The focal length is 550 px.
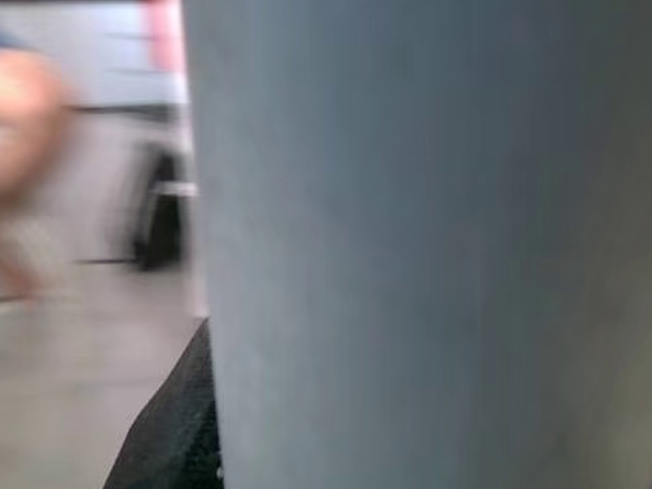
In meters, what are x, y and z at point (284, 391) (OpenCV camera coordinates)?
(-0.005, 0.016, 0.062)

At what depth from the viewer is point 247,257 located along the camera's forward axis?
2.32 inches

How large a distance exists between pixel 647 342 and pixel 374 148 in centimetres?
3.6

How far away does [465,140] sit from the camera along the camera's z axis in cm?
4.9

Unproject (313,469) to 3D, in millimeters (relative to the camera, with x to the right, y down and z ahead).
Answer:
(-2, 26, 64)

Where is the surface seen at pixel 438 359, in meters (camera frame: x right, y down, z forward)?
(0.012, 0.012, 0.057)

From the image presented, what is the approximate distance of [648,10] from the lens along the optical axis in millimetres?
48

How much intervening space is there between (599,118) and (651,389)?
1.25 inches

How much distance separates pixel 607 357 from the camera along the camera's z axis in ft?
0.190

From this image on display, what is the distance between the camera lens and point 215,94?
5.5 cm

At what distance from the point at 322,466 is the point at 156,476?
0.061 ft

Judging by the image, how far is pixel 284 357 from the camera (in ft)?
0.198

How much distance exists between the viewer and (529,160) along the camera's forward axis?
50mm

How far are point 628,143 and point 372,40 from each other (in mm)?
25

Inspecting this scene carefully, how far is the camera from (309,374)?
60 millimetres

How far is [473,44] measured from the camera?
47 millimetres
